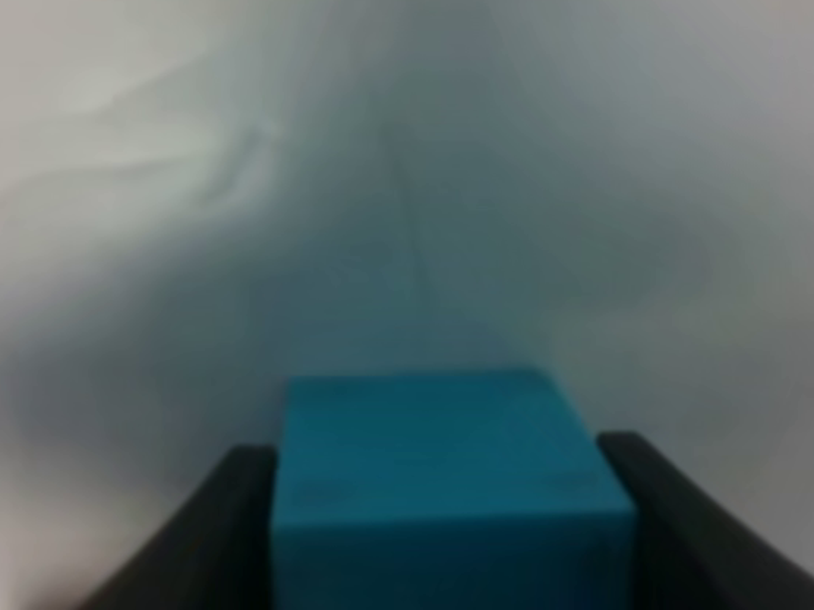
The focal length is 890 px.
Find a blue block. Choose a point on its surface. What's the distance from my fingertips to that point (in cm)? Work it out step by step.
Where the fingertips would meet: at (415, 482), depth ≈ 12.0 cm
Blue block: at (438, 492), depth ≈ 10.1 cm
Forward = object depth - fingertip depth = 10.1 - 12.0 = -1.9 cm
Right of the fingertips ≈ 0.2 cm
Down from the fingertips ≈ -0.4 cm
Distance = √(forward² + right² + down²) = √((-1.9)² + 0.2² + (-0.4)²) = 2.0 cm
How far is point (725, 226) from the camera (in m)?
0.132
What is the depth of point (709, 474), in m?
0.142
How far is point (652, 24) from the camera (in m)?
0.124
